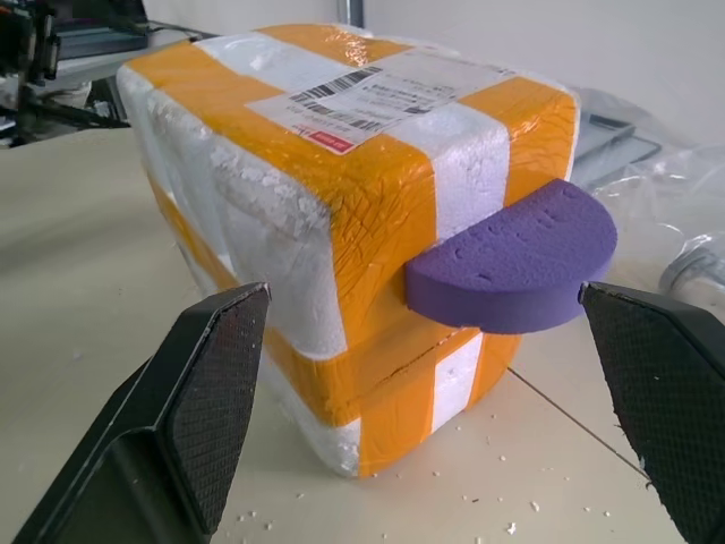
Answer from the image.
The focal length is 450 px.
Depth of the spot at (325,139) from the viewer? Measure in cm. 14.7
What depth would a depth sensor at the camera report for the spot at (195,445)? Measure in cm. 6.4
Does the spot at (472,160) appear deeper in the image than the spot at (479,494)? no
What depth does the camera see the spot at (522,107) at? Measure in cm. 15.9
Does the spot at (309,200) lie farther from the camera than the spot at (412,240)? no
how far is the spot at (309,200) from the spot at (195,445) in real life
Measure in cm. 7.5
